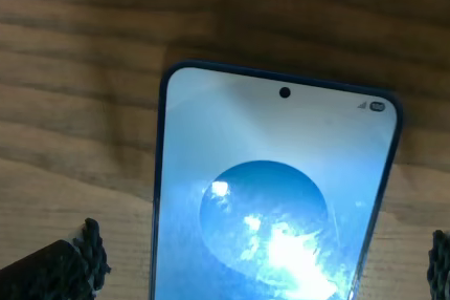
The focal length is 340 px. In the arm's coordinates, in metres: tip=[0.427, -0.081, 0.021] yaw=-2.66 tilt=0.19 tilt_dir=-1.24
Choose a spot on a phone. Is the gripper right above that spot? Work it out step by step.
Phone: at (276, 142)
Where the gripper would land: (267, 218)
Offset right in the image ~ 0.004 m
Offset up in the image ~ 0.026 m
Image right, in the arm's axes = (cos(yaw), sin(yaw)) = (cos(-2.66), sin(-2.66)) = (-0.886, -0.463)
Image up, in the arm's axes = (-sin(yaw), cos(yaw)) = (0.463, -0.886)
Move = offset right * image right + offset up * image up = 0.004 * (-0.886, -0.463) + 0.026 * (0.463, -0.886) = (0.008, -0.025) m
New position = tip + move = (0.427, -0.081) + (0.008, -0.025) = (0.435, -0.106) m
Distance to move = sqrt(0.008**2 + (-0.025)**2) = 0.026 m
Lined up (within 0.02 m)? 0.026 >= 0.02, so no
